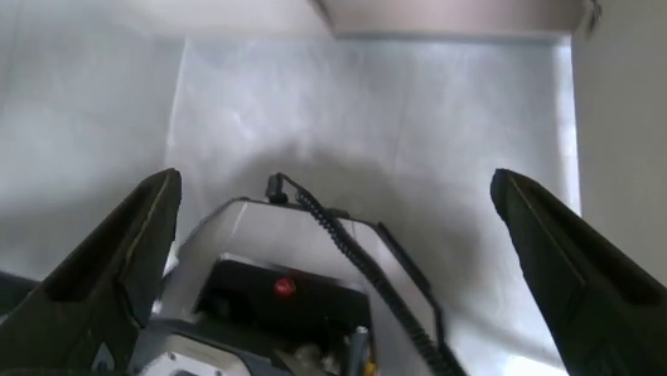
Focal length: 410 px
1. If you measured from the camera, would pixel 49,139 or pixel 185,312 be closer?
Pixel 185,312
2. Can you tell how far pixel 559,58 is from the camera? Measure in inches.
28.8 inches
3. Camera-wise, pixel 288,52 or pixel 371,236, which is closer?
Pixel 371,236
